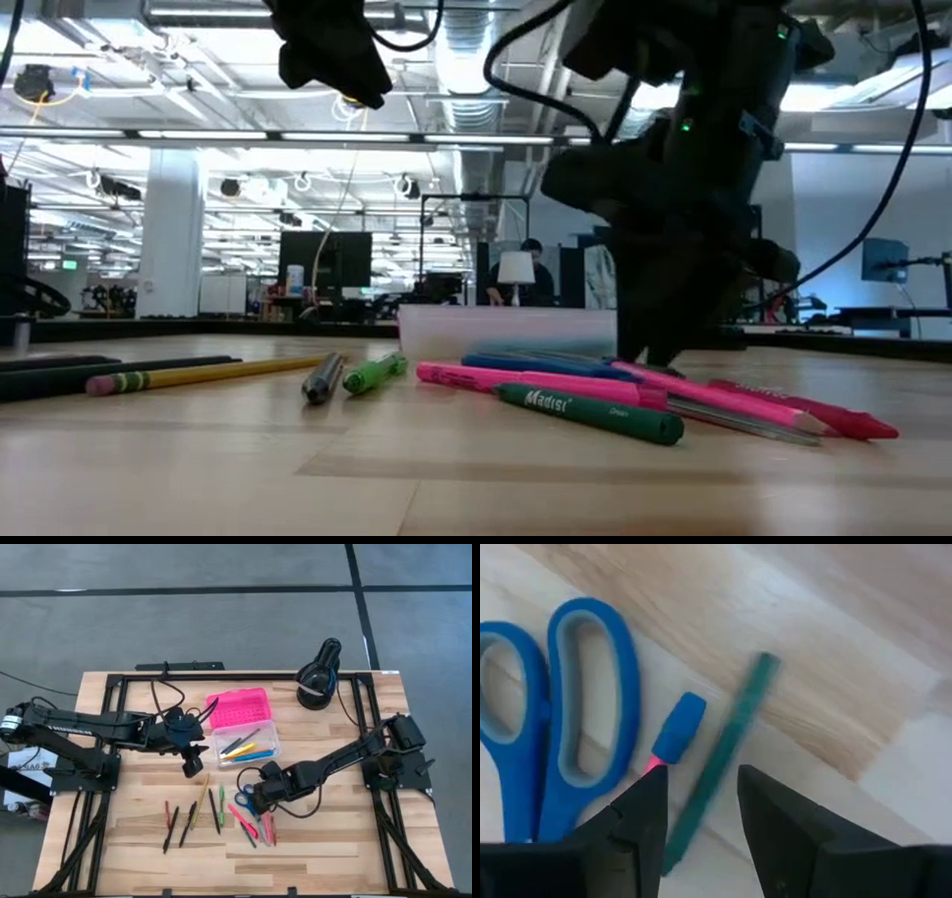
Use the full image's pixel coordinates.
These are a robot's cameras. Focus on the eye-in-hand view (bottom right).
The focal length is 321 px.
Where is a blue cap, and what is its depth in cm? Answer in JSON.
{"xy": [677, 729], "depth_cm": 11.0}
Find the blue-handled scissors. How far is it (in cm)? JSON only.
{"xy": [545, 721], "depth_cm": 12.0}
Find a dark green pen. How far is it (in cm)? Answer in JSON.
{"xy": [717, 765], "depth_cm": 11.5}
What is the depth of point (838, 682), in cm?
10.6
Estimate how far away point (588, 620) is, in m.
0.116
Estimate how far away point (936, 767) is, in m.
0.102
